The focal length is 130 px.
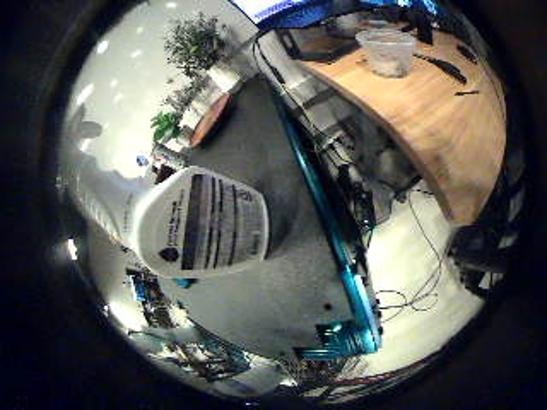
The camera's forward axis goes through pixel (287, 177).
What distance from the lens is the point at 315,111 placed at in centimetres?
80.7

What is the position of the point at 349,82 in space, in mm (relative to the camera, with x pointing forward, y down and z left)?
(208, -176, -115)

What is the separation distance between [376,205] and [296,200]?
81.0cm

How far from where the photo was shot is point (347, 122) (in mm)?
925

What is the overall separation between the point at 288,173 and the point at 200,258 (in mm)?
143

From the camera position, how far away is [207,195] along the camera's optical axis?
0.108m

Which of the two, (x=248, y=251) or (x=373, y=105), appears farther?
(x=373, y=105)

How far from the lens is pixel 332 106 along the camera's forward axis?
800 millimetres

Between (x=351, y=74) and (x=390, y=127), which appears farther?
(x=351, y=74)

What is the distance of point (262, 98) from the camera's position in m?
0.326

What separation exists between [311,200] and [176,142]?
0.668 meters

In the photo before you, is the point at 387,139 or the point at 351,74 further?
the point at 387,139

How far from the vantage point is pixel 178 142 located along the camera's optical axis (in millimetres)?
471

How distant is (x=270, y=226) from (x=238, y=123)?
0.297 metres

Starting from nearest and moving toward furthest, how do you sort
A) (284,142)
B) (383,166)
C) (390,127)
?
(390,127) → (284,142) → (383,166)

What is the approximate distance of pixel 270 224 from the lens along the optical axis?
0.165m

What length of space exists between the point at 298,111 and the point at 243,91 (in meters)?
0.408

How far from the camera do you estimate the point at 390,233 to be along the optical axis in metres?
0.631

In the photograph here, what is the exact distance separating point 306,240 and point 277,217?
0.049 m

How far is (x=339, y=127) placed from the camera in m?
0.972

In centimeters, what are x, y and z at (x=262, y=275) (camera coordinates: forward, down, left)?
(14.0, 13.9, 3.9)

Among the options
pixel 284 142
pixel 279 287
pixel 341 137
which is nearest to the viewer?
pixel 279 287

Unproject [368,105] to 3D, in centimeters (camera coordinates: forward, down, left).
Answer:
(17.2, -10.7, -12.3)
